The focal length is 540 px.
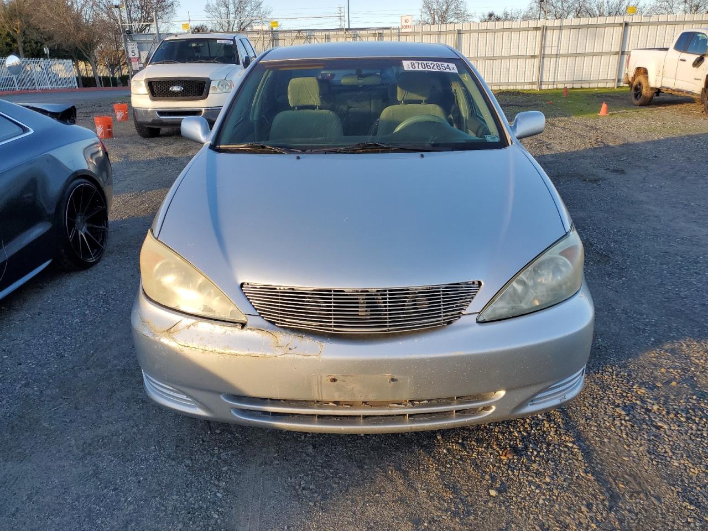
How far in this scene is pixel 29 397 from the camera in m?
2.72

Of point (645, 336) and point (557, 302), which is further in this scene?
point (645, 336)

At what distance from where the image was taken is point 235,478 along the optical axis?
2.18m

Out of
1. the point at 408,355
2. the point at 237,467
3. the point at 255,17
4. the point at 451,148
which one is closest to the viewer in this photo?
the point at 408,355

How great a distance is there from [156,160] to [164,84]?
1991 millimetres

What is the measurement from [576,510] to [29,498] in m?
2.06

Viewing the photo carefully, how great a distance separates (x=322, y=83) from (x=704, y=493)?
3.00 meters

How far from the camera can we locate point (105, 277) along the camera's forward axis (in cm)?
412

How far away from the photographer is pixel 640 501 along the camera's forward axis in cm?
200

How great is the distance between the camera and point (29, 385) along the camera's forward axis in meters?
2.83

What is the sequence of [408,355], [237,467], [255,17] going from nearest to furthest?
[408,355] → [237,467] → [255,17]

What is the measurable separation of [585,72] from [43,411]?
2165 cm

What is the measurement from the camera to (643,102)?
13789mm

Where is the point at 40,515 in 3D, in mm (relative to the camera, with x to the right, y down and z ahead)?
(-1162, 928, 2016)

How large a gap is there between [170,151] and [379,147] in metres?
7.08

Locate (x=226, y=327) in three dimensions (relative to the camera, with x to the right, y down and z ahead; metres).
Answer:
(-0.47, 0.23, 1.99)

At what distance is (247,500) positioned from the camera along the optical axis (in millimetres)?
2066

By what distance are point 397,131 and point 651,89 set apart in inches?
512

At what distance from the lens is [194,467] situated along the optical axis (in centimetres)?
225

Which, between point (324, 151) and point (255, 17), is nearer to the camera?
point (324, 151)

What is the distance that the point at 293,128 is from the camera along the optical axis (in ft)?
10.6

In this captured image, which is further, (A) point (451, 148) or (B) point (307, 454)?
(A) point (451, 148)

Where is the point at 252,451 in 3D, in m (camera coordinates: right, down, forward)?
(-0.44, 0.80, 2.34)
